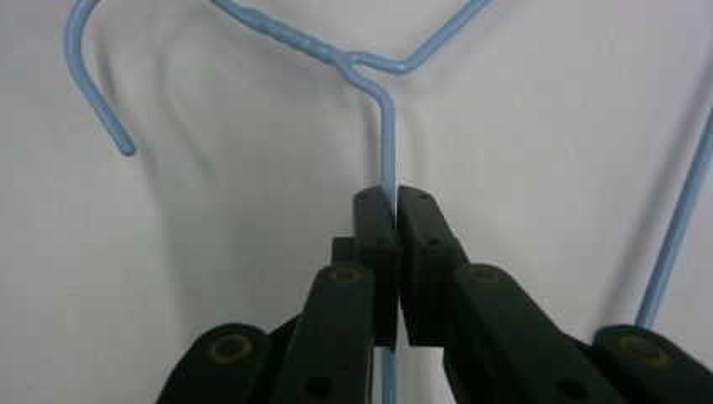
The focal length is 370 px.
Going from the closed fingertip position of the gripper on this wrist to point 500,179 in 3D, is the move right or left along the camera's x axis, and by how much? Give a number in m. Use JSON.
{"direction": "right", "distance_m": 0.041}

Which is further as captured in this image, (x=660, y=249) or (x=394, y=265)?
(x=660, y=249)

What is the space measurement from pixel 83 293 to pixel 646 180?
200mm

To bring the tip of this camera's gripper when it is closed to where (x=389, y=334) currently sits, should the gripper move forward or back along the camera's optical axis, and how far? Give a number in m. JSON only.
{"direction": "back", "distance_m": 0.033}

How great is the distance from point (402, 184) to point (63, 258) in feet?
0.403

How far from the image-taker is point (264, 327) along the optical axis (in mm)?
126

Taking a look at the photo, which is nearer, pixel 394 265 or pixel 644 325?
pixel 394 265

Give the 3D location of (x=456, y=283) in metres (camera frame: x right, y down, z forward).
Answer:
(0.019, 0.016, 0.070)

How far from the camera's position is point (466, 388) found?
65 millimetres

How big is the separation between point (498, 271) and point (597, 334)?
0.75 inches

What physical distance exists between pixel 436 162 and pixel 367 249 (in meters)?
0.061

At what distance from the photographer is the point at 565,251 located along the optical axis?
125 mm

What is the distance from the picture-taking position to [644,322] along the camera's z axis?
12.2 cm

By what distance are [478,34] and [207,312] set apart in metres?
0.136

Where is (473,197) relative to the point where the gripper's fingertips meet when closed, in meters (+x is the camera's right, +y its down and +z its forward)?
(0.032, -0.008, 0.014)

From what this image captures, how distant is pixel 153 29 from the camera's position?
0.131 m

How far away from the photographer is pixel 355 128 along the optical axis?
0.128m

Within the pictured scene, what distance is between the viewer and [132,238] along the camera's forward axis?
12.8 cm

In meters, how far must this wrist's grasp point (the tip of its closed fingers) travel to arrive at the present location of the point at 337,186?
0.024

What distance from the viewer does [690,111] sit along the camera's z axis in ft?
0.411

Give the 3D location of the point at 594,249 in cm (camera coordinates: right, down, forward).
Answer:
(8.2, 1.7, 12.4)

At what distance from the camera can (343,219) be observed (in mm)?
127

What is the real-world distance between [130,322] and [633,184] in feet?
0.594

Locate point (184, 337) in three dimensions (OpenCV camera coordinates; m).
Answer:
(-0.060, 0.047, 0.126)
